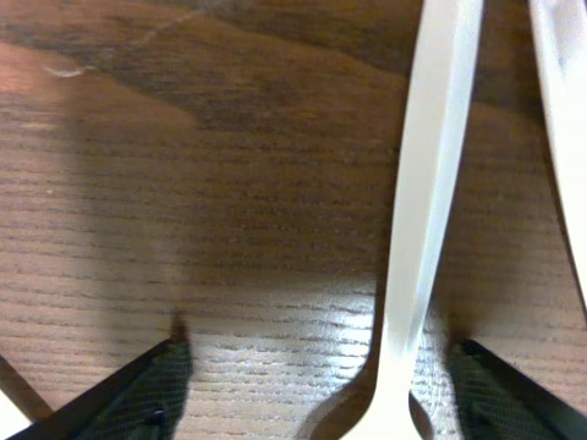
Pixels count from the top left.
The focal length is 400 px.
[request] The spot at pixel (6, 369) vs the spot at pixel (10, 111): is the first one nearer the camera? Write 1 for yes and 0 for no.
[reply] 0
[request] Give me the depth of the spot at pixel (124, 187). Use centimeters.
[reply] It's 8.4 centimetres away.
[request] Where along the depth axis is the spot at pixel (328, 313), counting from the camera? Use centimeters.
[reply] 9.2 centimetres or so.
